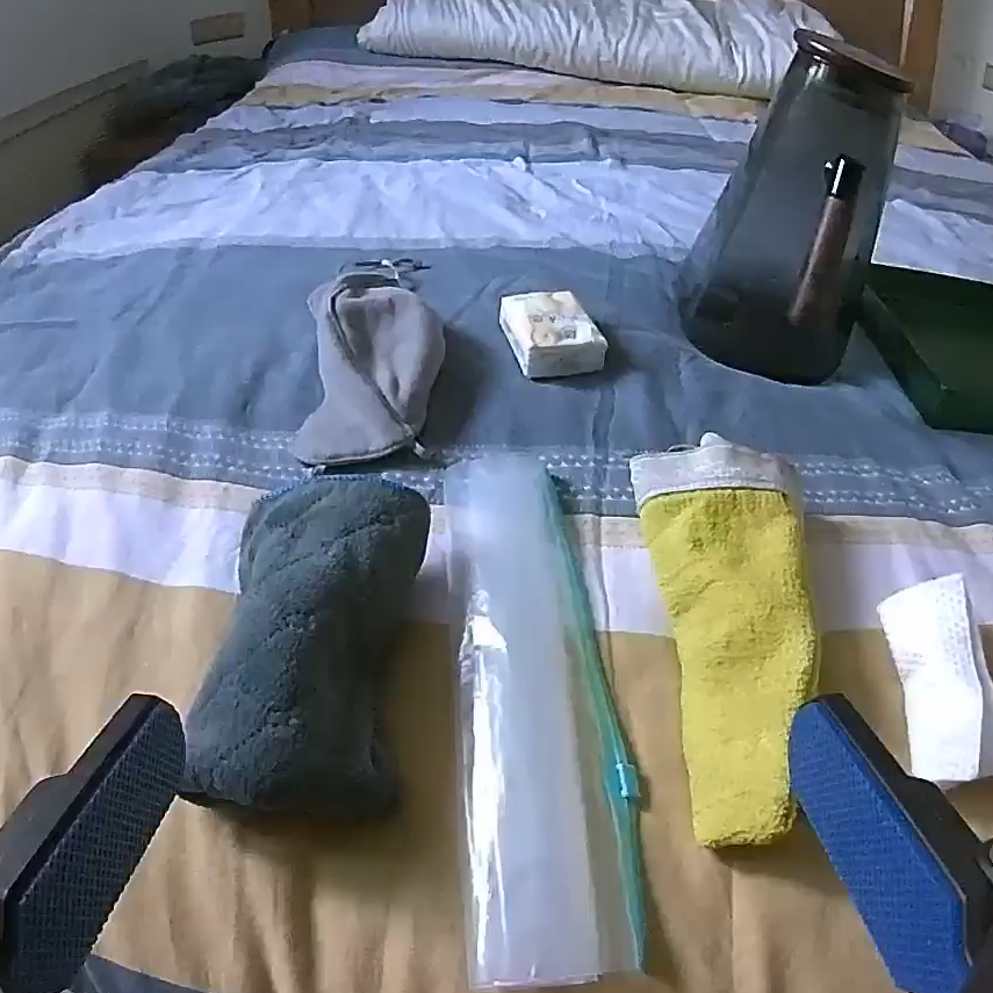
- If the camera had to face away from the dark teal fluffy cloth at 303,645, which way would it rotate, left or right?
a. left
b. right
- b
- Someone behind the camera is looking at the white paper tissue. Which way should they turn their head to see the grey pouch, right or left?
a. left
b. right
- a
